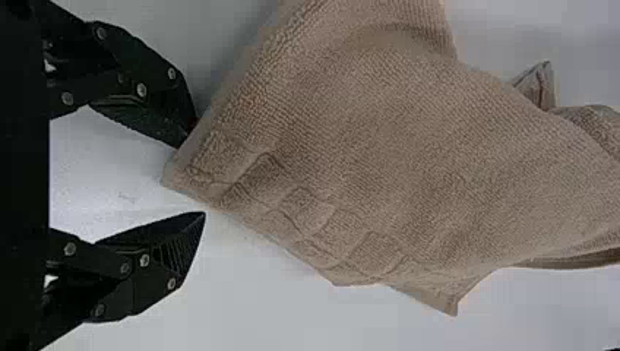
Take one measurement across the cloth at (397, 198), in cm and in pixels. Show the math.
Physical size ≈ 17.1 cm
Edges: (347, 284), (473, 68)
Apparent size = √((473 − 347)² + (284 − 68)²) = 250 px
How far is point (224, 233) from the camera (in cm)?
23.1
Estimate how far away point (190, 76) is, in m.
0.175
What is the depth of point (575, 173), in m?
0.195
